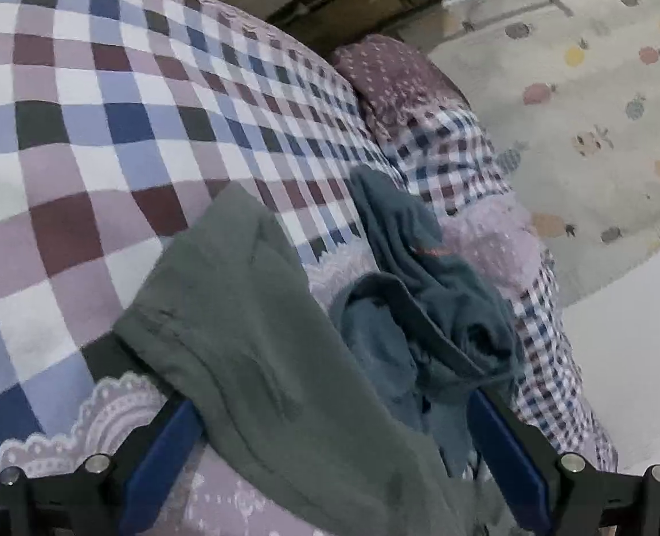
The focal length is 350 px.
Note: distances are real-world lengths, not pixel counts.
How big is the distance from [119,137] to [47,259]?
0.068m

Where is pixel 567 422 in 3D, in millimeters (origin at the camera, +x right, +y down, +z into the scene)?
(676, 425, 763)

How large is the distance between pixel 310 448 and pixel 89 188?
0.146 metres

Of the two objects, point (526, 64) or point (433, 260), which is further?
point (526, 64)

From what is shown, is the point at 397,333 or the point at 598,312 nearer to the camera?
the point at 397,333

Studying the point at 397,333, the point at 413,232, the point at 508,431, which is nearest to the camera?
the point at 508,431

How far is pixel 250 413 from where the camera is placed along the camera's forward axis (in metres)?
0.131

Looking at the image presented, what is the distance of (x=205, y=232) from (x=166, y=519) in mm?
111

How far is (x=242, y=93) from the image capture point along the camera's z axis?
0.256m

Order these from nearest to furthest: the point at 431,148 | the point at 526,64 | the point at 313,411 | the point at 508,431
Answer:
the point at 508,431 → the point at 313,411 → the point at 431,148 → the point at 526,64

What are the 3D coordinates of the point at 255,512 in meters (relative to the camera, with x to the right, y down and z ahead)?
(-0.030, 0.094, 0.112)

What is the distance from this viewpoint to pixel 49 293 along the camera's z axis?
85 millimetres

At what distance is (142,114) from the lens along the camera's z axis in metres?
0.145

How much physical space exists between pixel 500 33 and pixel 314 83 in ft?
3.180

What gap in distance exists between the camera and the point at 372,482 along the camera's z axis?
6.33 inches

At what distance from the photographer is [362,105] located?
610 mm

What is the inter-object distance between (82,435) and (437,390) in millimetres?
306

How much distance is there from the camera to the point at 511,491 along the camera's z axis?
6.8 centimetres

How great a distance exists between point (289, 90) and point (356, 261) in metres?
0.203

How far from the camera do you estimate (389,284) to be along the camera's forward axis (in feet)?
0.892

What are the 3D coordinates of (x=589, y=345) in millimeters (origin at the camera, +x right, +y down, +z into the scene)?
(1037, 291, 1104)

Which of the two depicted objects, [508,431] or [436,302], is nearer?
[508,431]

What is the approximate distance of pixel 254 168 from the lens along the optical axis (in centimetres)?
22.4
